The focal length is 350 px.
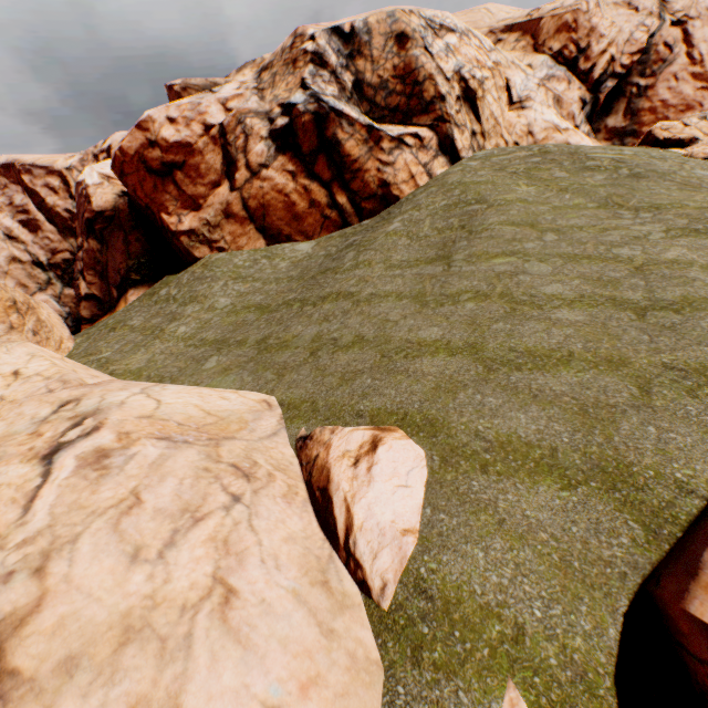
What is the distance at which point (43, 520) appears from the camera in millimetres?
5836

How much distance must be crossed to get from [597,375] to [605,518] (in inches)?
133

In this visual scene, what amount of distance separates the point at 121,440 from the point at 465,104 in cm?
3210

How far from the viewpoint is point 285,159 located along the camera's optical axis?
990 inches

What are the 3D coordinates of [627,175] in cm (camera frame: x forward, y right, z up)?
(1916, 1482, 967)

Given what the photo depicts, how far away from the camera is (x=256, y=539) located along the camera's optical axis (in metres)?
5.96

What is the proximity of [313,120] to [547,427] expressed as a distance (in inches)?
989

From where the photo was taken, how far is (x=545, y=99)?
35.6 metres

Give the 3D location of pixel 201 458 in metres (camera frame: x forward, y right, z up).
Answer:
(7.56, -3.25, -2.23)

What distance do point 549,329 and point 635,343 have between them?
186 centimetres

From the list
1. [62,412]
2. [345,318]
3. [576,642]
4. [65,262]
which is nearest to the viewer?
[576,642]

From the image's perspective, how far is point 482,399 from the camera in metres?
7.94

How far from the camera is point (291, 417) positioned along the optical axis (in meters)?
9.93

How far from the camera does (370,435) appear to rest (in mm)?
7555

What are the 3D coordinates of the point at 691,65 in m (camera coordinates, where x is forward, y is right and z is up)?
(37.47, 35.77, 30.50)

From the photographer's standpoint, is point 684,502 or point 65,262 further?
point 65,262

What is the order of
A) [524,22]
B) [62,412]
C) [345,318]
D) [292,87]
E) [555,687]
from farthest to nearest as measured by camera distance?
1. [524,22]
2. [292,87]
3. [345,318]
4. [62,412]
5. [555,687]

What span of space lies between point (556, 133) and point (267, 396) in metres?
38.2

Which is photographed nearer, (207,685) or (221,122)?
(207,685)

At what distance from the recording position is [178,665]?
4320 millimetres

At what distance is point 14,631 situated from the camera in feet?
14.8

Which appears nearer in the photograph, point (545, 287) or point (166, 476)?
point (166, 476)

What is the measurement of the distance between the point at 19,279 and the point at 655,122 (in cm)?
7666
